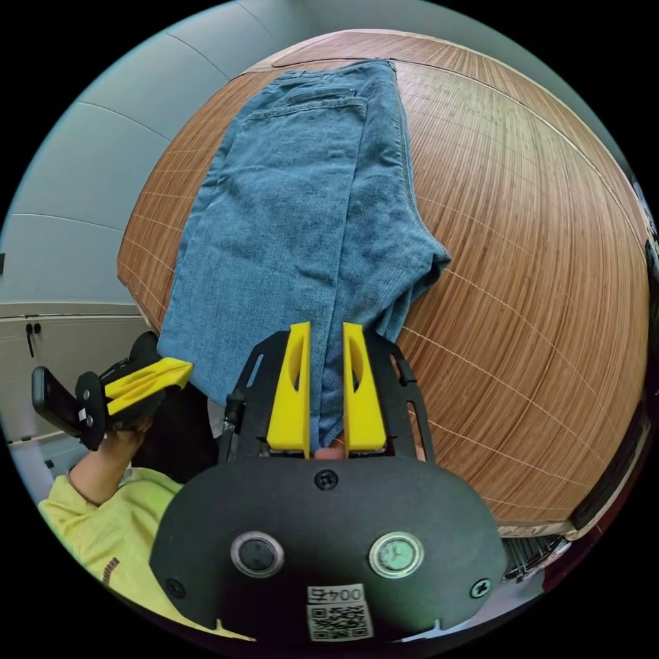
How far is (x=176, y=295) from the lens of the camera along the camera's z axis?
0.834 ft

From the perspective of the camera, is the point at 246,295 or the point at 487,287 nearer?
the point at 487,287

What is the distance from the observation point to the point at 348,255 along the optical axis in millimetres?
192

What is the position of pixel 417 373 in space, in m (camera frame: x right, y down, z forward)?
(0.090, 0.038, 0.182)

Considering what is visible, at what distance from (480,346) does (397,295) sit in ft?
0.36

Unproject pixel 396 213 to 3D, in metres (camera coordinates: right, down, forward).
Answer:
(0.068, -0.122, 0.164)

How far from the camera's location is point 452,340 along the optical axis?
0.17 metres

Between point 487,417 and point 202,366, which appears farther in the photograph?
point 202,366

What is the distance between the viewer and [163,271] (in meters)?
0.29

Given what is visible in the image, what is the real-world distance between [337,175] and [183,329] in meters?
0.31

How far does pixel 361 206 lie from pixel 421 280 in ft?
0.34

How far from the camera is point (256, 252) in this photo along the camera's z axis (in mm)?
215

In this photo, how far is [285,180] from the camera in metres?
0.20

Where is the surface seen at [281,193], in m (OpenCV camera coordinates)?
(-0.060, -0.177, 0.198)

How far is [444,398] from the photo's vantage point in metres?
0.18

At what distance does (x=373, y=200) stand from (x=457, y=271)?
0.380 feet

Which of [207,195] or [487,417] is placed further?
[207,195]

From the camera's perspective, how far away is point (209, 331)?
0.788ft

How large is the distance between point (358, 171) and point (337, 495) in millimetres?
278

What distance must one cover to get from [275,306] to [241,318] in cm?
5.3

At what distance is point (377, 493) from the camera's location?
0.04 meters
